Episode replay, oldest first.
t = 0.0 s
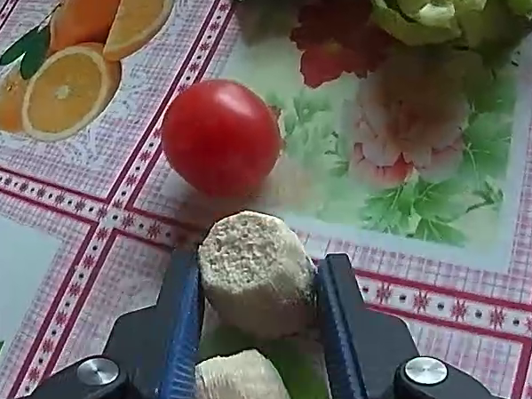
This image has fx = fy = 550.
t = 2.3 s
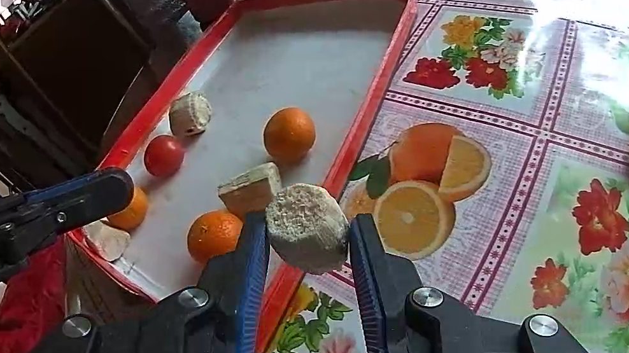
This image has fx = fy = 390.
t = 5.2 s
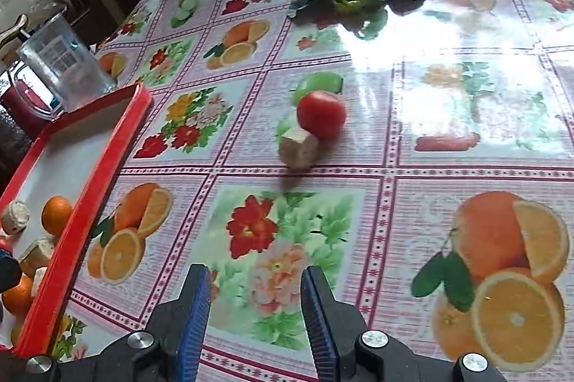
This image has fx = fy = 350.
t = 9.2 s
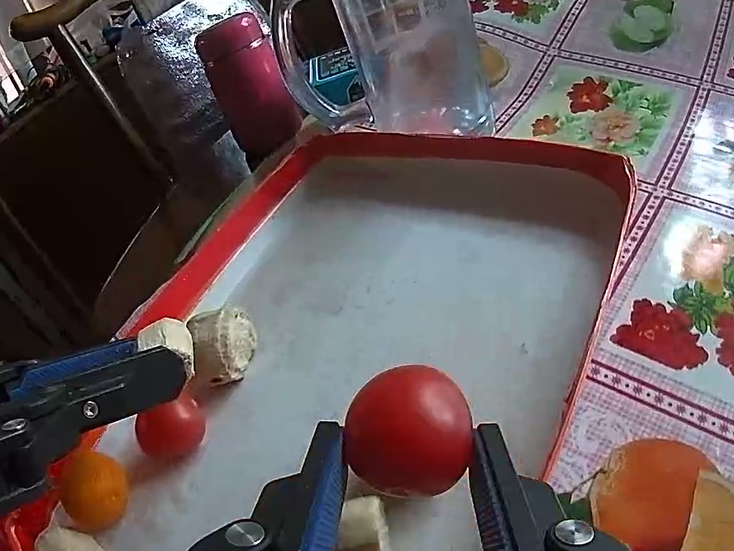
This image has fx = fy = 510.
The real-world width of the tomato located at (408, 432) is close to 30 millimetres.
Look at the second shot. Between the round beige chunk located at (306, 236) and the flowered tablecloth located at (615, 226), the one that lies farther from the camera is the flowered tablecloth.
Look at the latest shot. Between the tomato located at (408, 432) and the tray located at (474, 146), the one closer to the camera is the tomato.
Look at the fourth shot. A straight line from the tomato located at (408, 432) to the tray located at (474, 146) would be 200 millimetres long.
